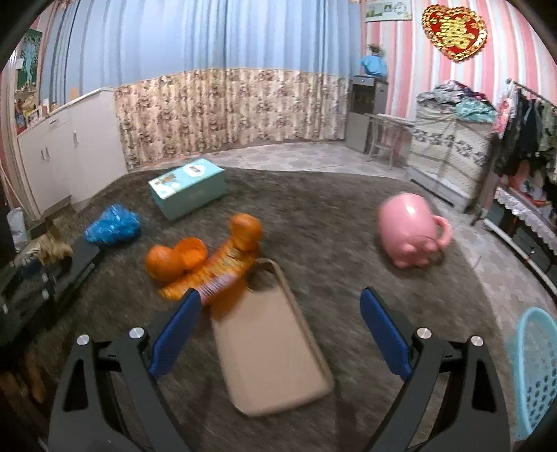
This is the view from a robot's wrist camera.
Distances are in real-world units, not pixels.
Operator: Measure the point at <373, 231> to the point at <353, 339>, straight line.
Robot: 16.5 centimetres
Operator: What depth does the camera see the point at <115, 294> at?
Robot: 18.0 centimetres
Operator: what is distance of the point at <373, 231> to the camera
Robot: 27.9 centimetres
